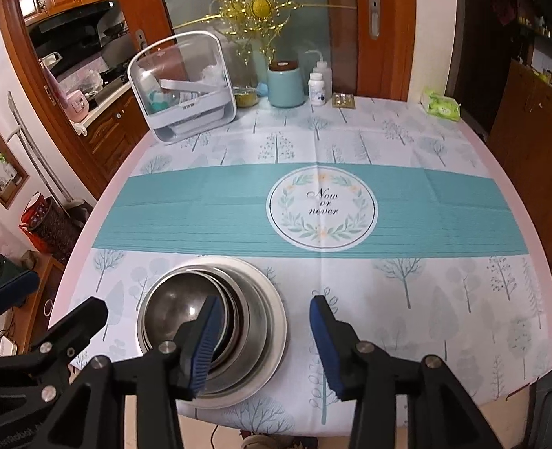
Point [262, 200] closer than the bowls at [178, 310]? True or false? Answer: false
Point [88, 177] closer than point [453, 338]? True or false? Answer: false
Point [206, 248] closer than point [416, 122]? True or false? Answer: true
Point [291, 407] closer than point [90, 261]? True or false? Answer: true
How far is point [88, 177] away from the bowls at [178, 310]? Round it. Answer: ~53in
